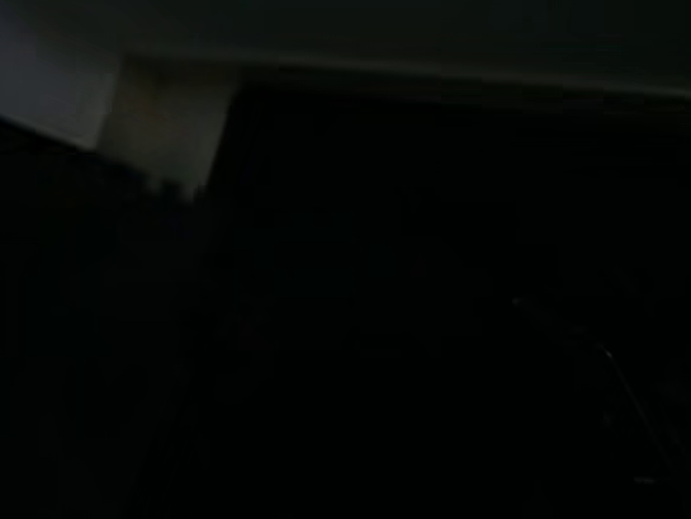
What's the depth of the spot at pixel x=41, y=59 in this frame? 82.1 centimetres
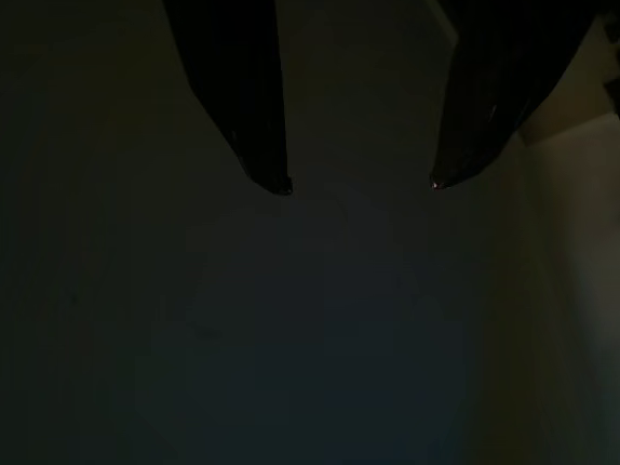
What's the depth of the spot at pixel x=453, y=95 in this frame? 9.7 centimetres
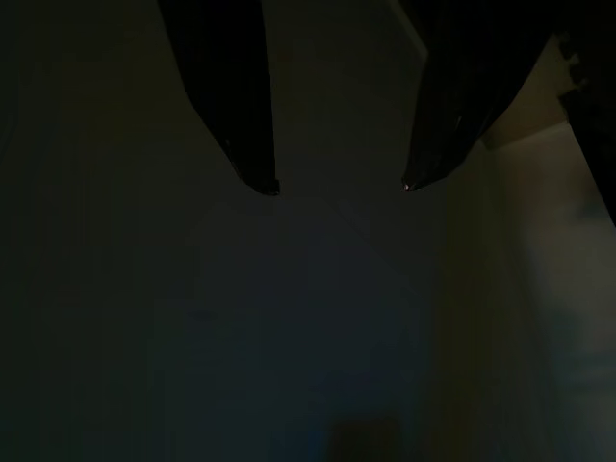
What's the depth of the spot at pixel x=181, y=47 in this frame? 6.9 centimetres
